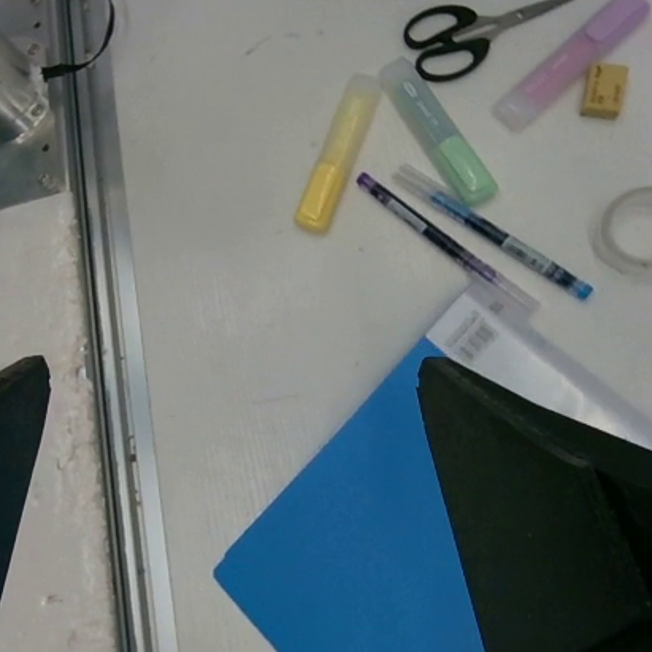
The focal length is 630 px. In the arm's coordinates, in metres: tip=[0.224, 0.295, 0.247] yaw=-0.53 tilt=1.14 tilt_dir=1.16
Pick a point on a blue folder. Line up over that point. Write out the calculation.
Blue folder: pixel (359, 557)
Spot straight below the gripper: (338, 425)
Gap right in the picture ≈ 0.009 m
Gap up in the picture ≈ -0.077 m
Picture right, in the arm's axes = (cos(yaw), sin(yaw)) = (cos(-0.53), sin(-0.53)) = (0.863, -0.506)
Picture up, in the arm's axes = (-sin(yaw), cos(yaw)) = (0.506, 0.863)
Move = gap right × picture right + gap up × picture up = 0.009 × (0.863, -0.506) + (-0.077) × (0.506, 0.863) = (-0.031, -0.071) m
New position = tip + move = (0.224, 0.295) + (-0.031, -0.071) = (0.193, 0.224) m
Distance to move = √((-0.031)² + (-0.071)²) = 0.077 m
Lined up before the move (within 0.02 m)? 0.077 ≥ 0.02, so no
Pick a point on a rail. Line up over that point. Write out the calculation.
Rail: pixel (105, 367)
Spot straight below the gripper: (338, 425)
Gap right in the picture ≈ -0.163 m
Gap up in the picture ≈ 0.043 m
Picture right, in the arm's axes = (cos(yaw), sin(yaw)) = (cos(-0.53), sin(-0.53)) = (0.863, -0.506)
Picture up, in the arm's axes = (-sin(yaw), cos(yaw)) = (0.506, 0.863)
Move = gap right × picture right + gap up × picture up = -0.163 × (0.863, -0.506) + 0.043 × (0.506, 0.863) = (-0.119, 0.120) m
New position = tip + move = (0.224, 0.295) + (-0.119, 0.120) = (0.105, 0.415) m
Distance to move = √((-0.119)² + 0.120²) = 0.169 m
Lined up before the move (within 0.02 m)? 0.169 ≥ 0.02, so no
